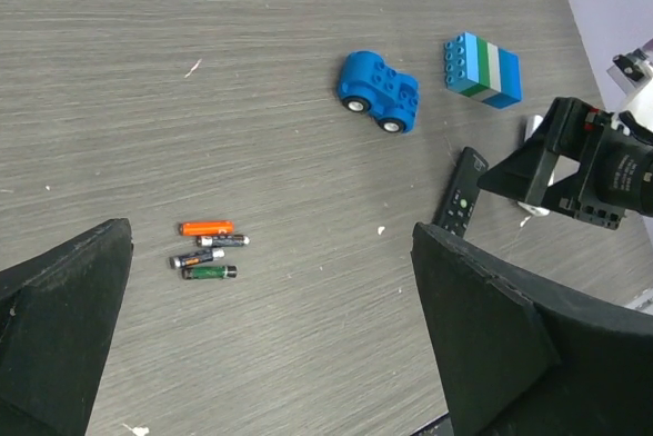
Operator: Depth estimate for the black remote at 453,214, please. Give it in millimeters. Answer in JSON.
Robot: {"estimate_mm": 524}
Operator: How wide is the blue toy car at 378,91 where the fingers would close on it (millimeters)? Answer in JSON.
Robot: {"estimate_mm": 52}
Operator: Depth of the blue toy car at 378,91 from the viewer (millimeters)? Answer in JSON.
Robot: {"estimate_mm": 482}
